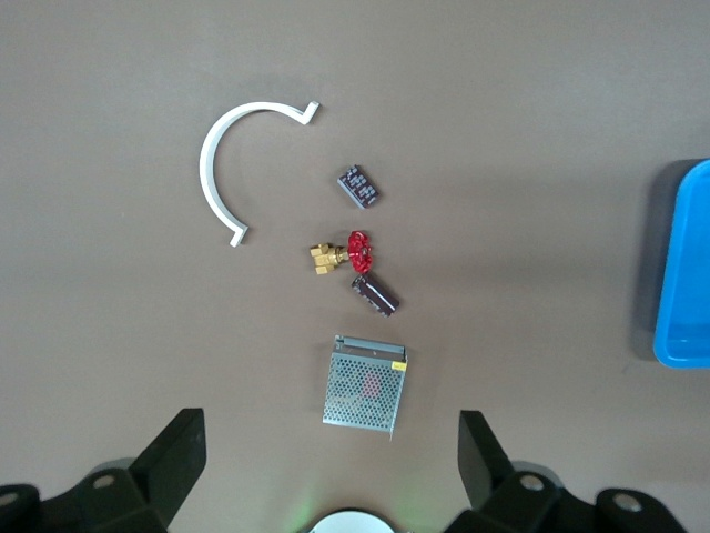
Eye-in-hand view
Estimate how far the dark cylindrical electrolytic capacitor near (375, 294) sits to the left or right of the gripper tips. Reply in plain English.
The horizontal offset in the image from the tool tip to the dark cylindrical electrolytic capacitor near (375, 294) is 3.1 cm to the right.

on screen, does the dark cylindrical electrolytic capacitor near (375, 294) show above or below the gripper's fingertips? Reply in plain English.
The dark cylindrical electrolytic capacitor near (375, 294) appears above the gripper's fingertips in the photo.

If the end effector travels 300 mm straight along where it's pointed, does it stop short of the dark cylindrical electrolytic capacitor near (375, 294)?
Yes.

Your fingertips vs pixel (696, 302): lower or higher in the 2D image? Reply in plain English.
The fingertips are lower in the 2D image.

